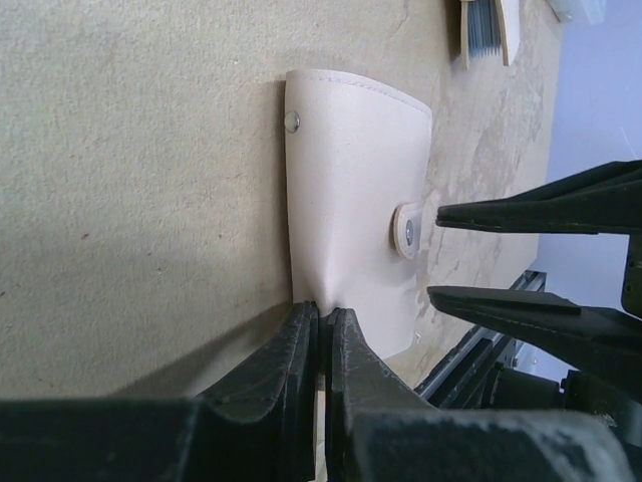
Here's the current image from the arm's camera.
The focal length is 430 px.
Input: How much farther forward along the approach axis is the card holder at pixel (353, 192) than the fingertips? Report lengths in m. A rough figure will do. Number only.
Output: 0.03
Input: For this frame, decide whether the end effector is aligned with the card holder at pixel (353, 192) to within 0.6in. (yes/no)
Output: No.
